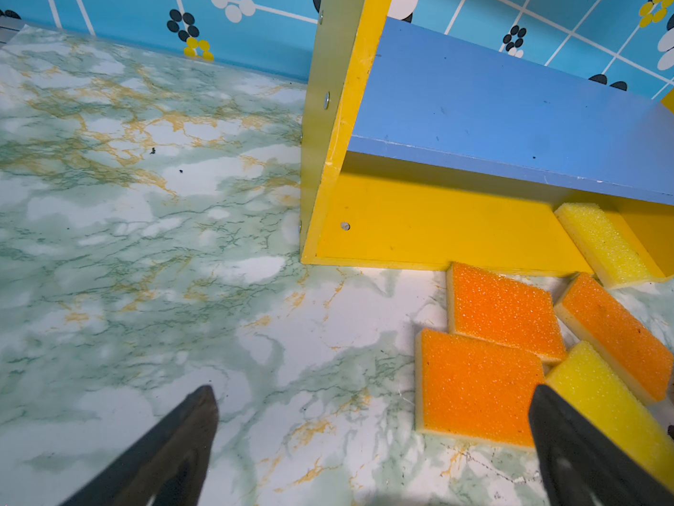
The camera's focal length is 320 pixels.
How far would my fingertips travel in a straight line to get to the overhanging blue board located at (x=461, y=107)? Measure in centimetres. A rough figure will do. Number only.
24
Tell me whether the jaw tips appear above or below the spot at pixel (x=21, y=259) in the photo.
below
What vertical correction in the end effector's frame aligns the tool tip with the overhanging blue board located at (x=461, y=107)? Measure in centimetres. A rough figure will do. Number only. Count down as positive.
-5
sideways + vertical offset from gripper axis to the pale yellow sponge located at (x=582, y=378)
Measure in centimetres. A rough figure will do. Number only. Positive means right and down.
[20, 17]
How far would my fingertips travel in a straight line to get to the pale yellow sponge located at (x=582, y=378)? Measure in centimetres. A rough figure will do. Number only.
30
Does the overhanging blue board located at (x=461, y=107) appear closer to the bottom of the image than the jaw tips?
no
